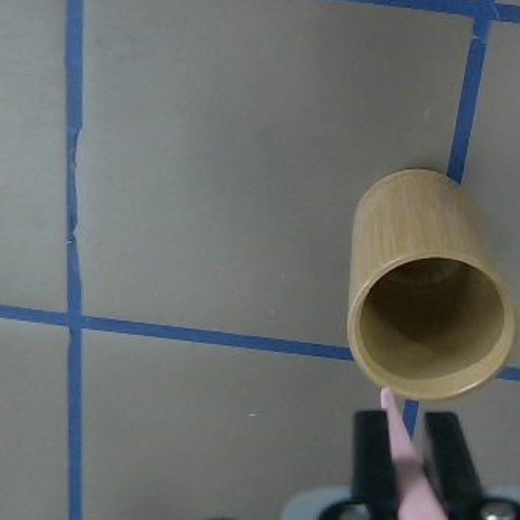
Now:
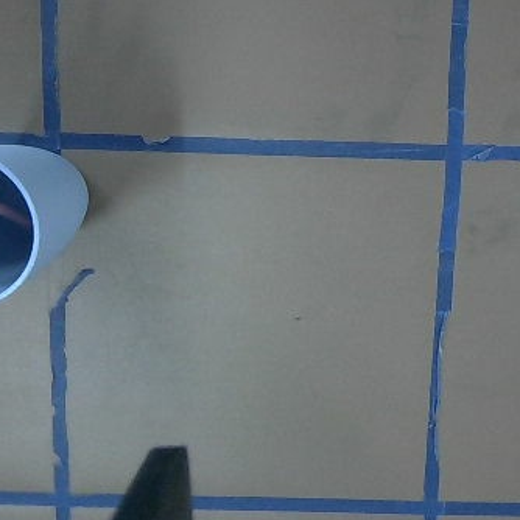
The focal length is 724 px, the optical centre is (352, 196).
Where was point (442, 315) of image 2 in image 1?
[74, 131]
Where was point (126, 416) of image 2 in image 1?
out of view
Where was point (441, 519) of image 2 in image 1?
[85, 332]
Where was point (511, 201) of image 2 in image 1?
[138, 17]
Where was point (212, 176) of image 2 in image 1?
out of view
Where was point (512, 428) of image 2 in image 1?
[151, 253]
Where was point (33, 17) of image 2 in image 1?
out of view
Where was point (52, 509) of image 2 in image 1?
out of view
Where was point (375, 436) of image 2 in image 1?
[15, 247]
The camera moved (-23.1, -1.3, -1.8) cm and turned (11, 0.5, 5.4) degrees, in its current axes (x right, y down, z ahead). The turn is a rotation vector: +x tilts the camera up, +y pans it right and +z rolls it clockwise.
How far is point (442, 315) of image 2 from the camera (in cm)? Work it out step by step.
Same point in image 1: (74, 131)
Lens distortion: small
Corrected for the turn = (74, 131) rotated by (-11, -0.5, -5.4) degrees = (67, 297)
Parallax in x = 67 - 442 = -375 px
Pixels from centre = 67 - 352 = -285 px
Depth = (focal length * move right - pixels from centre * move ahead) / parallax = (724 * (-23.1) - (-285) * (-1.8)) / (-375) = (-16724.4 - 513) / (-375) = -17237.4 / (-375) = 46.0 cm
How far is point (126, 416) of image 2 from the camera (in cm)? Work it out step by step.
Same point in image 1: out of view, so can't triangulate
Depth by eye ≈ 46.8 cm
